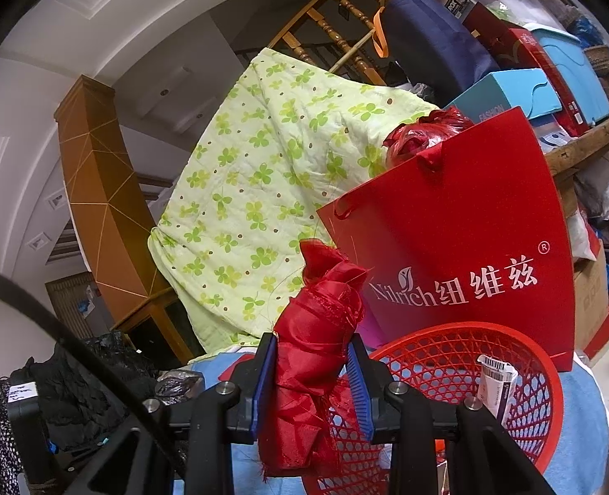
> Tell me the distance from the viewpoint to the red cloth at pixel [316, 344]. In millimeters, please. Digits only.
106
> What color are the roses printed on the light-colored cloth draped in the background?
They're green clover-like leaves, not roses
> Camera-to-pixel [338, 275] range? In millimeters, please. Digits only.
125
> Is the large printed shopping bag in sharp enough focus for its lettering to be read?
Yes, the lettering is clear
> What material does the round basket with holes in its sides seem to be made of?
Plastic
